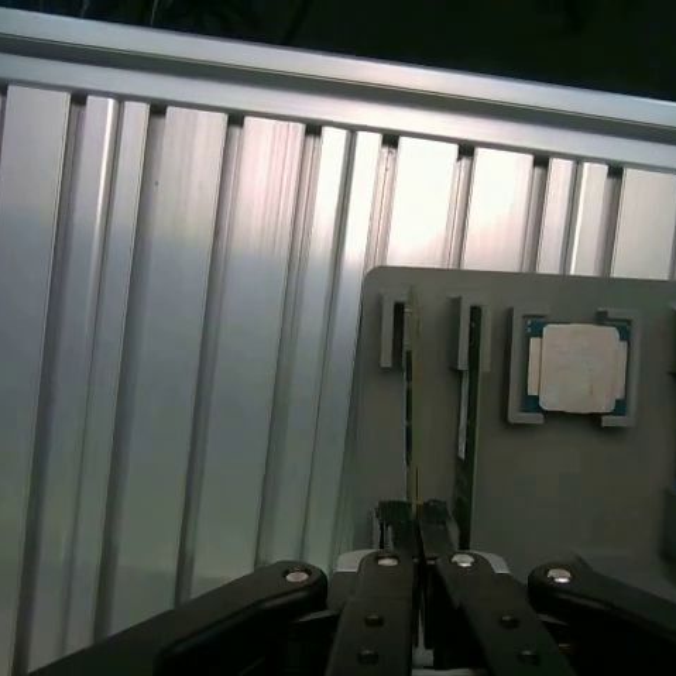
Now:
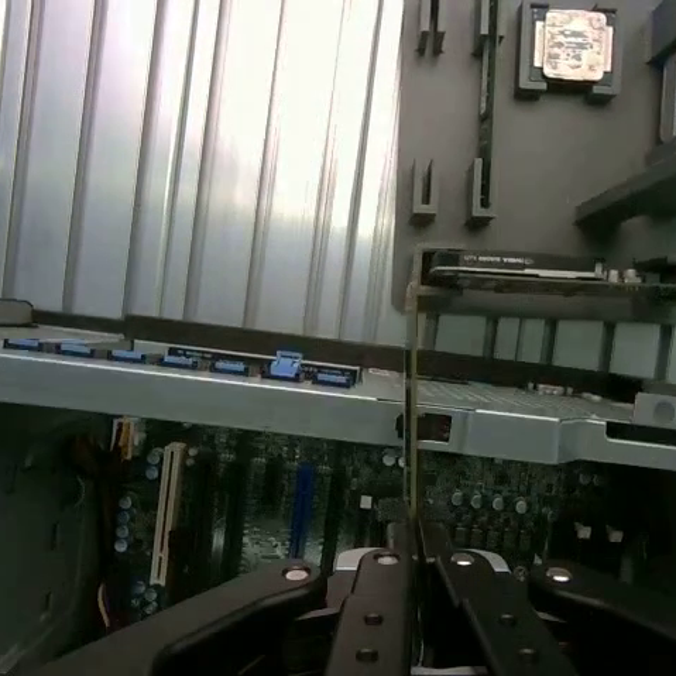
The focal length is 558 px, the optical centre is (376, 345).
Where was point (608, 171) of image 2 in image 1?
[620, 511]
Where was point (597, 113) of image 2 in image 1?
[607, 439]
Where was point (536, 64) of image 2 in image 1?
[531, 392]
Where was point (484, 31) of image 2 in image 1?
[463, 366]
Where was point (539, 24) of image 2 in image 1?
[535, 342]
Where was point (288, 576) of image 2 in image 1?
on the gripper
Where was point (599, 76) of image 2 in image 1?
[610, 407]
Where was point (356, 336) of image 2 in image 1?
out of view
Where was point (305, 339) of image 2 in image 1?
out of view
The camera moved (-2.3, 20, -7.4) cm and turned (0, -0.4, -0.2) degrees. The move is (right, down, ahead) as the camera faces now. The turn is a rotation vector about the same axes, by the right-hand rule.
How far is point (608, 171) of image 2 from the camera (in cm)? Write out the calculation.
In image 1: (620, 511)
Lens distortion: small
Corrected for the turn = (620, 511) rotated by (0, 0.4, 0.2) degrees = (624, 512)
Shift in y = 512 - 171 = 341 px
Pixels from centre = 512 - 345 = 167 px
Depth = (focal length · move down - pixels from centre · move ahead) / shift = (558 · 20 - 167 · (-7.4)) / 341 = (11160 - (-1235.8)) / 341 = 12395.8 / 341 = 36.4 cm
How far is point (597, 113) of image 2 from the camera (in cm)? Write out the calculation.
In image 1: (607, 439)
Lens distortion: small
Corrected for the turn = (607, 439) rotated by (0, 0.4, 0.2) degrees = (611, 440)
Shift in y = 440 - 113 = 327 px
Pixels from centre = 440 - 345 = 95 px
Depth = (focal length · move down - pixels from centre · move ahead) / shift = (558 · 20 - 95 · (-7.4)) / 327 = (11160 - (-703)) / 327 = 11863 / 327 = 36.3 cm
